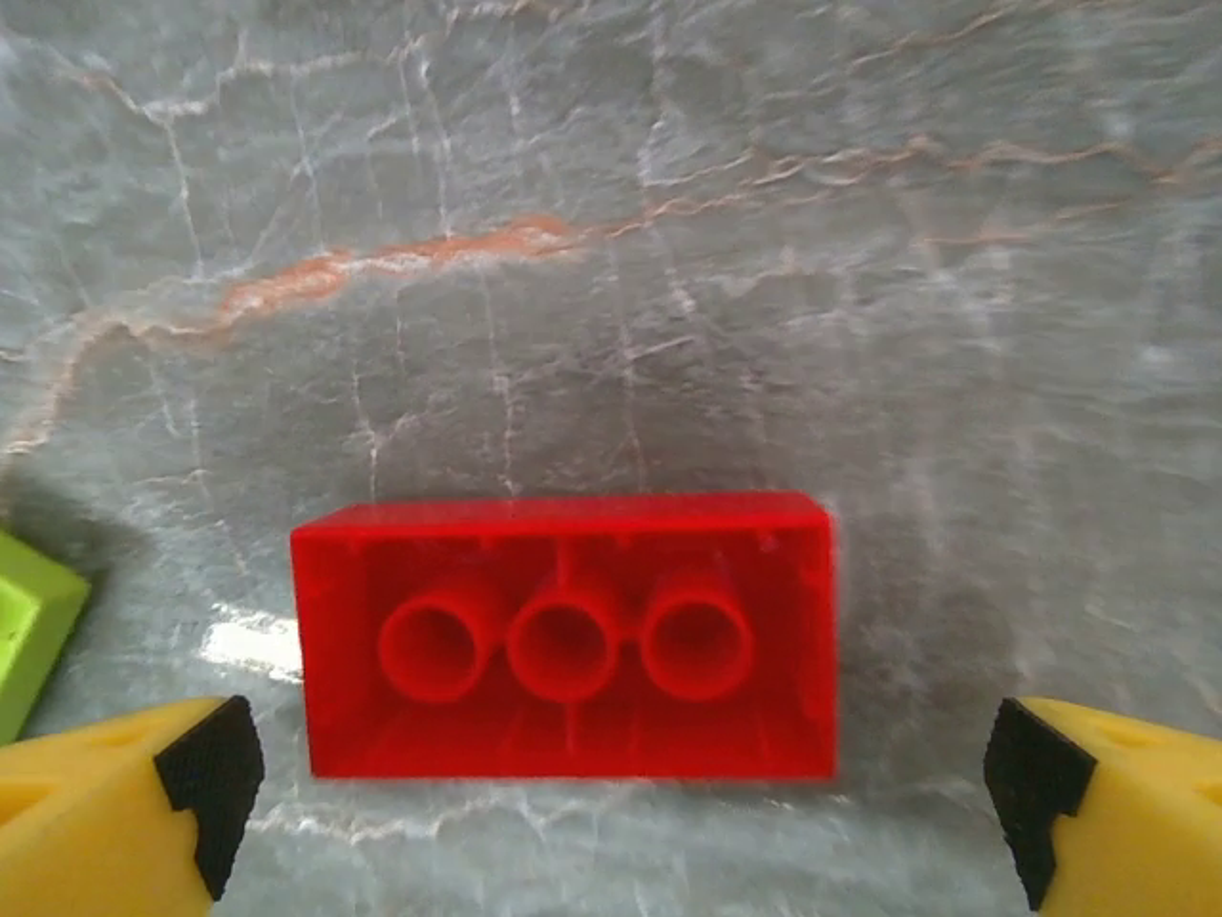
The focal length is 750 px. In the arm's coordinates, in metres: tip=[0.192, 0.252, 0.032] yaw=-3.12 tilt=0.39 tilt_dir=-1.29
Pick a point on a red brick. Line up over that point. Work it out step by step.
Red brick: pixel (566, 635)
Where the gripper would land: (621, 733)
Error right in the picture: about -0.008 m
Error up in the picture: about 0.011 m
Picture right, in the arm's axes = (cos(yaw), sin(yaw)) = (cos(-3.12), sin(-3.12)) = (-1.000, -0.022)
Picture up, in the arm's axes = (-sin(yaw), cos(yaw)) = (0.022, -1.000)
Move = error right * picture right + error up * picture up = -0.008 * (-1.000, -0.022) + 0.011 * (0.022, -1.000) = (0.008, -0.011) m
Target = tip + move = (0.192, 0.252) + (0.008, -0.011) = (0.200, 0.241) m
Distance to move = sqrt(0.008^2 + (-0.011)^2) = 0.014 m
Already lined up (within 0.02 m)? 0.014 < 0.02, so yes
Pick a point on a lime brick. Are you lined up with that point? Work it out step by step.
Lime brick: pixel (35, 623)
Where the gripper would land: (621, 733)
Error right in the picture: about -0.083 m
Error up in the picture: about 0.011 m
Picture right, in the arm's axes = (cos(yaw), sin(yaw)) = (cos(-3.12), sin(-3.12)) = (-1.000, -0.022)
Picture up, in the arm's axes = (-sin(yaw), cos(yaw)) = (0.022, -1.000)
Move = error right * picture right + error up * picture up = -0.083 * (-1.000, -0.022) + 0.011 * (0.022, -1.000) = (0.083, -0.009) m
Target = tip + move = (0.192, 0.252) + (0.083, -0.009) = (0.275, 0.243) m
Distance to move = sqrt(0.083^2 + (-0.009)^2) = 0.083 m
Lined up (within 0.02 m)? 0.083 >= 0.02, so no
